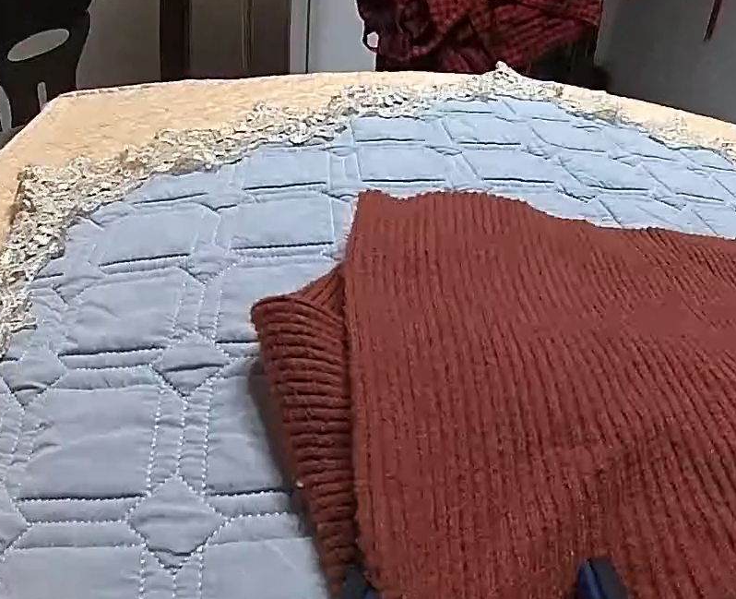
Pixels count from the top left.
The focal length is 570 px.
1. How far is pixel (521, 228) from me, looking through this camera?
22.4 cm
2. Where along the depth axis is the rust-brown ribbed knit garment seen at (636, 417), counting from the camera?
13.7 cm
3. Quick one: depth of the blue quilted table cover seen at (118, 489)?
14.5 cm
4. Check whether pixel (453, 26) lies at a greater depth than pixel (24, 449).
yes
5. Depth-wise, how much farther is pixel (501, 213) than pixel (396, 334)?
6.9 cm
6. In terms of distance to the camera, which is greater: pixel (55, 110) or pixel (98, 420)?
pixel (55, 110)
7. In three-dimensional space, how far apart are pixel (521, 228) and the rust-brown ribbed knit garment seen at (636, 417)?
10.6 cm
